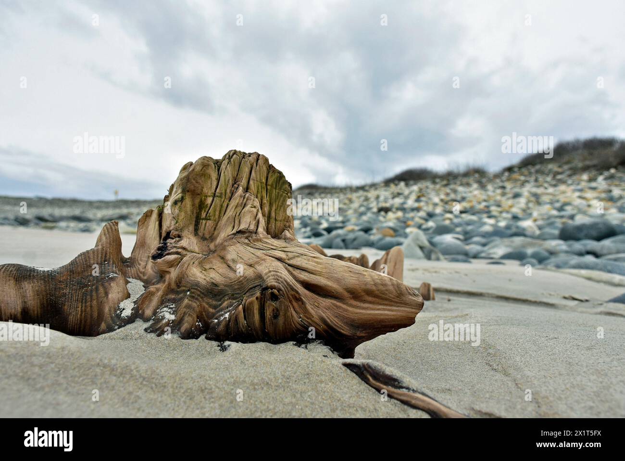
| the grey rounded stone at pixel (587, 230) camera range | 116.7 in |
| Euclidean distance the weathered driftwood at pixel (399, 389) to the grey rounded stone at pixel (587, 230) | 108.6 in |
| the weathered driftwood at pixel (399, 389) distance from viewpoint | 32.8 in |
| depth of the spot at pixel (4, 390) | 29.2 in |
| the spot at pixel (237, 339)/the spot at pixel (45, 371) closer to camera | the spot at pixel (45, 371) |
